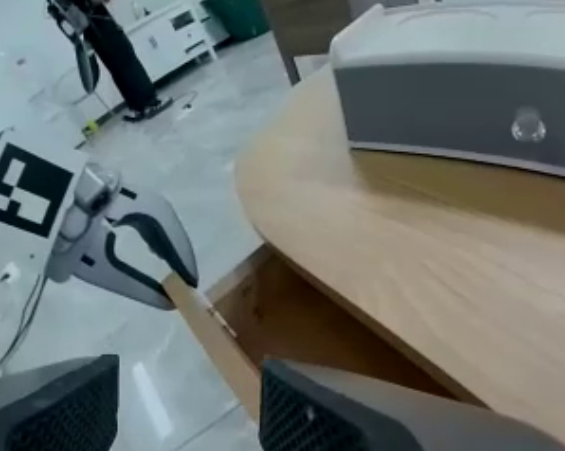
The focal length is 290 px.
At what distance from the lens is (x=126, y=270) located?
8.46 inches

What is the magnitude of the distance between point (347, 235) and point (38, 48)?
11.738 ft

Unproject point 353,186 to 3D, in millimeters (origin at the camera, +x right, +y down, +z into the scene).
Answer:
(50, -27, 209)

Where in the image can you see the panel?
(211,326)

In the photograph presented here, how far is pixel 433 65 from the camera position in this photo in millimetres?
160

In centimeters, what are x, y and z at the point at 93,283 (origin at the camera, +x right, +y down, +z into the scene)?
(-15.1, 5.0, 19.6)

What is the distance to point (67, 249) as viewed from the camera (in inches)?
6.90

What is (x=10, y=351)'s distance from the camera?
705 millimetres

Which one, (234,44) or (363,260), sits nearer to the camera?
(363,260)

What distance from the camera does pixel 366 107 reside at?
0.666 feet

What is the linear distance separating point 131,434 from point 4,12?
3783mm

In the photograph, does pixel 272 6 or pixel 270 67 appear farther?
pixel 270 67

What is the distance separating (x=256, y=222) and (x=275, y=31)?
146.0 cm

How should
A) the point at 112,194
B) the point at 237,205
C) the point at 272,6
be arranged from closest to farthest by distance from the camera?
the point at 112,194 → the point at 237,205 → the point at 272,6

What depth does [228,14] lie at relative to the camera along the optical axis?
3.001 meters

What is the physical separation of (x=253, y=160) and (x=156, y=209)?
0.342 ft

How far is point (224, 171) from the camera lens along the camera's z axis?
1.179 meters

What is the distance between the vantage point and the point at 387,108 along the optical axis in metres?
0.197
